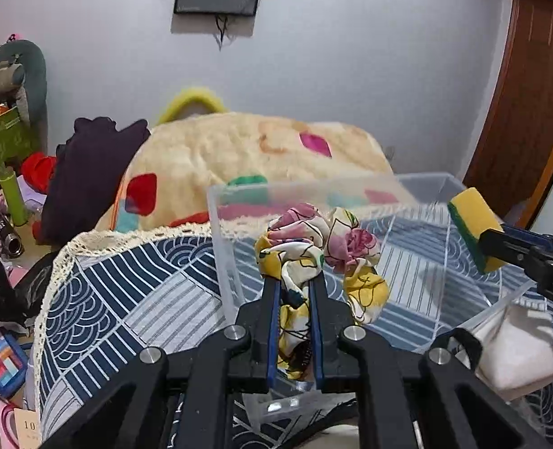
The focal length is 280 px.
depth to point (477, 264) (cm): 17.7
Distance (point (382, 65), point (396, 161)) (cm): 72.5
point (335, 52) distance from viewpoint (cm): 128.9
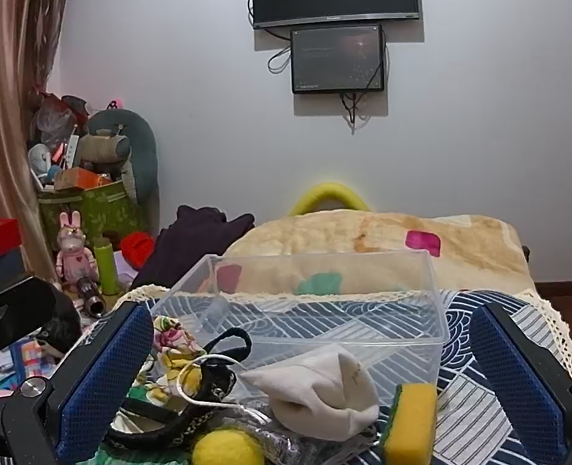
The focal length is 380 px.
depth to point (346, 162) (cm): 166.0
Distance (point (350, 182), point (229, 381)) (cm): 150.3
point (552, 303) distance from viewpoint (cm): 150.0
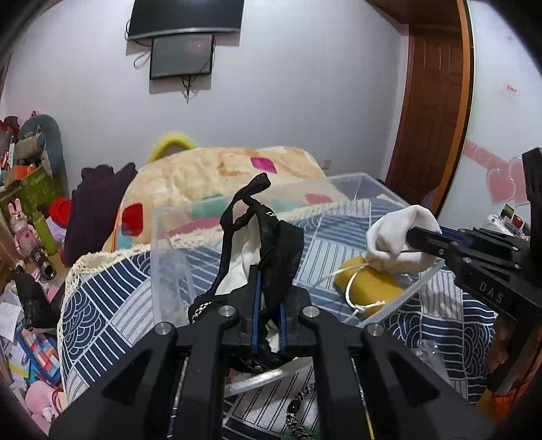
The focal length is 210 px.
depth to point (248, 128) (cm): 140.2
Distance (point (344, 50), point (110, 182)) (cm): 186.8
point (195, 219) distance from viewpoint (cm): 19.7
